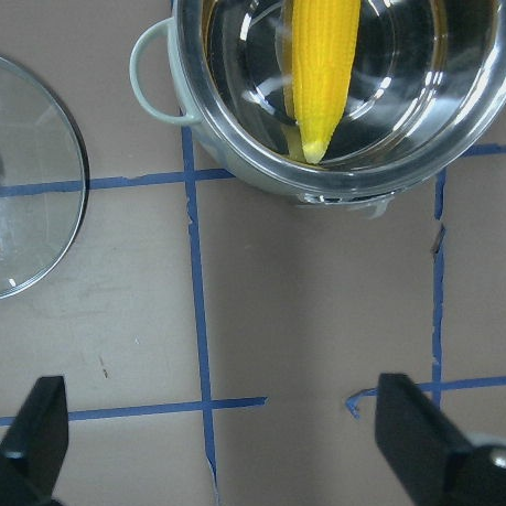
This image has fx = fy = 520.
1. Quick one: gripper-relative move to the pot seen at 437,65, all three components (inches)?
right 6.8 in, up 5.4 in, forward 10.4 in
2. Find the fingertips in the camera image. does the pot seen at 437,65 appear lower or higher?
higher
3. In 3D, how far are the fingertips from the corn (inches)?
11.8 in
